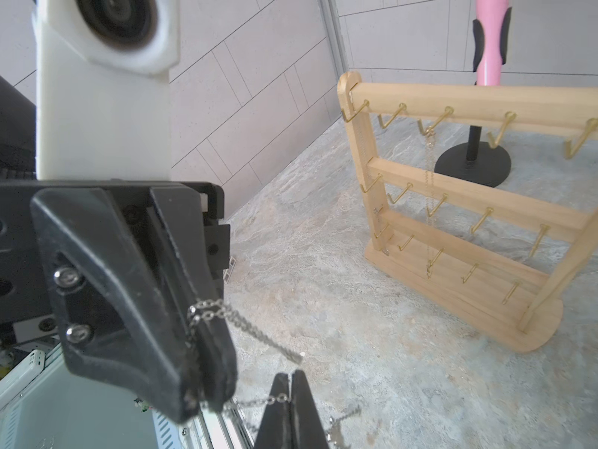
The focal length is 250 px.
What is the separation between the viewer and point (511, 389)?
0.293 meters

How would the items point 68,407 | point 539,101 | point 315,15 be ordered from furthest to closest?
point 315,15 > point 68,407 > point 539,101

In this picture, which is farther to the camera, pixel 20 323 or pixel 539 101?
pixel 539 101

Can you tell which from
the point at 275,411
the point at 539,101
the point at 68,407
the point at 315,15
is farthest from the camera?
the point at 315,15

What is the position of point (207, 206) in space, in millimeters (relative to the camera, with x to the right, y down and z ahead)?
(-54, -9, 147)

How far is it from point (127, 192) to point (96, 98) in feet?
0.112

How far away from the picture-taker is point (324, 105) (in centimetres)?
83.3

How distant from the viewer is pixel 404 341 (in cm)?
36.4

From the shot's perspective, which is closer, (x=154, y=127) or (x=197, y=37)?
(x=154, y=127)

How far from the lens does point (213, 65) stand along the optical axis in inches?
24.25

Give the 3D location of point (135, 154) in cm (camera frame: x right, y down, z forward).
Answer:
(-7.4, -2.9, 11.2)

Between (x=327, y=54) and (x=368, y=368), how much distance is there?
0.773 meters

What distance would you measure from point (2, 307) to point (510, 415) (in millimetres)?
431

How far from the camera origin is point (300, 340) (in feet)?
1.386

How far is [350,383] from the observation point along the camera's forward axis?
35.7cm

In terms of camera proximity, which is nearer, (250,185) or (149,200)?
(149,200)

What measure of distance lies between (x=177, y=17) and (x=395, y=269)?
1.351ft

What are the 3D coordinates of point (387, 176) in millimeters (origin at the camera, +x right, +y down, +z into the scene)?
(108, -54, 320)

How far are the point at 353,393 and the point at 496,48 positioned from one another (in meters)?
0.452

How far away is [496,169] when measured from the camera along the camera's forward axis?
1.510ft

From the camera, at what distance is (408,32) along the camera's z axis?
0.597 m

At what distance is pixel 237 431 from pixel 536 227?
1.454 feet

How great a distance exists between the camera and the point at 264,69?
0.687 metres
